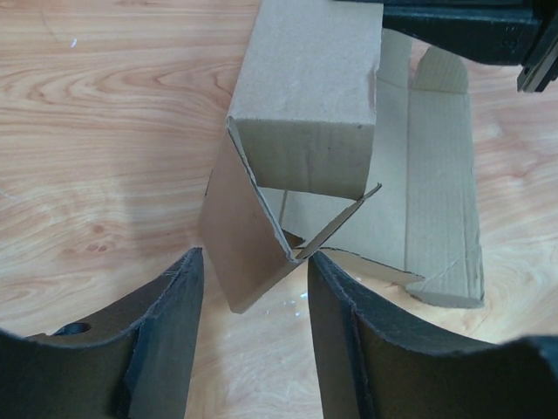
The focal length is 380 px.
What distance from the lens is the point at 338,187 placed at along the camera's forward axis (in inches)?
5.55

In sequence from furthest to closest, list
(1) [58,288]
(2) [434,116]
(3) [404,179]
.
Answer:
1. (2) [434,116]
2. (3) [404,179]
3. (1) [58,288]

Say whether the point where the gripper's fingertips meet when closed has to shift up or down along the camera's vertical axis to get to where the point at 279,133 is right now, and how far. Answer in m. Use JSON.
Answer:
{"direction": "up", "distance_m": 0.044}

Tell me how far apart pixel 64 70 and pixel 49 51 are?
0.056 feet

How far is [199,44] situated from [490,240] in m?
0.262

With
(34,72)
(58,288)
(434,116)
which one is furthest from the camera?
(434,116)

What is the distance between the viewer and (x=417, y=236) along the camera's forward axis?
0.264m

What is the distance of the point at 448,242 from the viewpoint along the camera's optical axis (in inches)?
10.50

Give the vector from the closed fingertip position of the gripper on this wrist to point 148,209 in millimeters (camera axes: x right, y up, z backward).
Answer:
(-66, 19, -65)

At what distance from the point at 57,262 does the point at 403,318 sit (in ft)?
0.575

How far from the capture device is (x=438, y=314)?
0.253 meters

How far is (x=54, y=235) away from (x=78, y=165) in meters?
0.043

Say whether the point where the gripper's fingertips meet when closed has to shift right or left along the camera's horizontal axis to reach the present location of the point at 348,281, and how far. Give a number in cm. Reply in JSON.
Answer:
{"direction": "right", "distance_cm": 3.0}

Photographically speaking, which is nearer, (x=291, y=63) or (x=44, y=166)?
(x=291, y=63)

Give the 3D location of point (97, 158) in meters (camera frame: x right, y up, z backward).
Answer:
(-0.107, 0.030, -0.215)

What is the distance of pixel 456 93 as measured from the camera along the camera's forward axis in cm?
32.8

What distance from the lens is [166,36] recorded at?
0.263 metres

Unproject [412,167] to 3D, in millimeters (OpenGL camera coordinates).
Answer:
(100, 32, -288)

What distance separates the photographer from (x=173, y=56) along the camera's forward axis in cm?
25.9

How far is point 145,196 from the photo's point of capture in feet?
0.709

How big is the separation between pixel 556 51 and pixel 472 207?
5.81 inches

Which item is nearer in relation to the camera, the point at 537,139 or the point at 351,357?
the point at 351,357

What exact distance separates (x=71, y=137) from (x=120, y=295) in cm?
9.8

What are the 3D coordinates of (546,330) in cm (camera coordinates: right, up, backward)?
(19.2, -8.7, -27.9)

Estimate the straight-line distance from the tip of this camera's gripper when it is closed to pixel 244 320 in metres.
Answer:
0.075

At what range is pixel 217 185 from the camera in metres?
0.153

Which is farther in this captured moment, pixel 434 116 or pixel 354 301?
pixel 434 116
